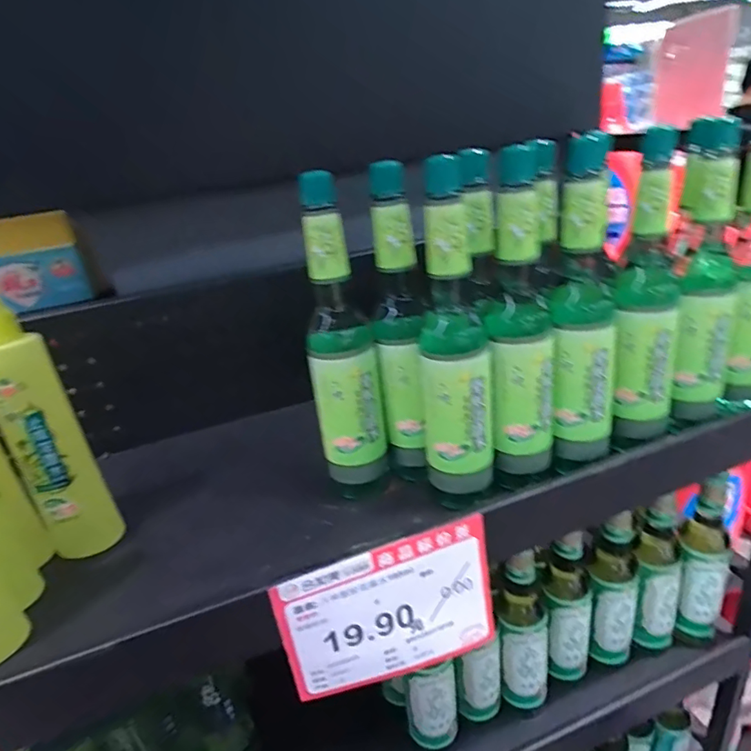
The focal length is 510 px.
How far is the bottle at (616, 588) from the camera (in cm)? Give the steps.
Opposite edges: (612, 517), (616, 666)
True size: about 15.3 cm
Apparent size = sqrt((616 - 612)^2 + (666 - 517)^2) = 149 px
Depth = focal length * true size / apparent size = 510 * 15.3 / 149 = 52.4 cm
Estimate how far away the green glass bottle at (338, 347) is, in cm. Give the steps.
Opposite edges: (318, 171), (357, 485)
True size: about 23.3 cm
Apparent size = sqrt((357 - 318)^2 + (485 - 171)^2) = 316 px
Depth = focal length * true size / apparent size = 510 * 23.3 / 316 = 37.6 cm
